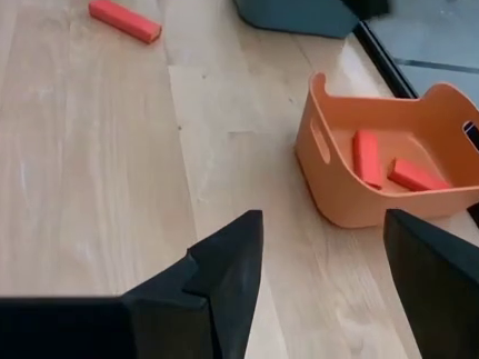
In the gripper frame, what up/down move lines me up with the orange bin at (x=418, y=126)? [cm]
In gripper coordinates, the vertical correction needed to align with the orange bin at (x=418, y=126) is 5.8 centimeters down.
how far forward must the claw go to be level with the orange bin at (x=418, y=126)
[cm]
Around 32.5 centimeters forward.
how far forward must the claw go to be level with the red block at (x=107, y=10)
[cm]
Around 32.7 centimeters forward.
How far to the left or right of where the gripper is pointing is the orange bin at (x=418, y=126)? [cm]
14.2 centimeters to the right to line up with the orange bin at (x=418, y=126).
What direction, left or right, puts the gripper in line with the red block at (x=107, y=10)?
My answer: left.
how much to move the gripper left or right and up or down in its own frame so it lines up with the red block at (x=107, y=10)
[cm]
To line the gripper up with the red block at (x=107, y=10) in its own frame, it should move 21.4 centimeters to the left and 7.2 centimeters up.
